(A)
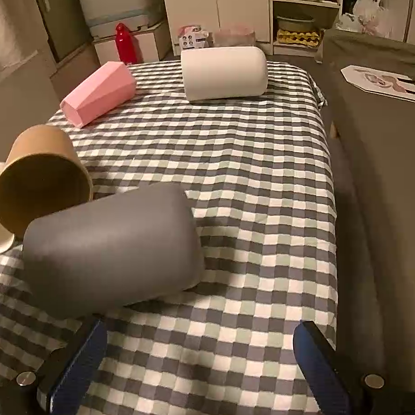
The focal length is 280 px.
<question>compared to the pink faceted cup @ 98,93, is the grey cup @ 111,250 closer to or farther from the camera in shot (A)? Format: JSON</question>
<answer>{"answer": "closer"}</answer>
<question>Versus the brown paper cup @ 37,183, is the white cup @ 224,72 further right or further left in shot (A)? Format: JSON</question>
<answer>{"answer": "right"}</answer>
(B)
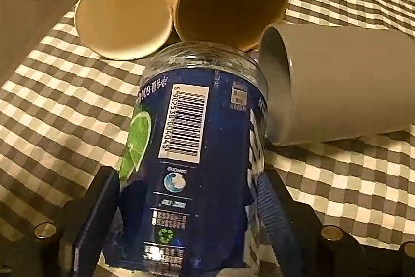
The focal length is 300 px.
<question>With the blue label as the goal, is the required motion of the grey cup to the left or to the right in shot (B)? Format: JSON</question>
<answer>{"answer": "left"}</answer>
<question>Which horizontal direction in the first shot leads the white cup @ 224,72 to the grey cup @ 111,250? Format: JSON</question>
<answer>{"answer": "left"}</answer>
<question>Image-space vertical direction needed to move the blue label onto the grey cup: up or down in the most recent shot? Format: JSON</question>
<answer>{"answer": "up"}</answer>
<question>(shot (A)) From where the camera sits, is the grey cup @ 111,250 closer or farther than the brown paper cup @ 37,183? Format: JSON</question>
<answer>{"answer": "closer"}</answer>
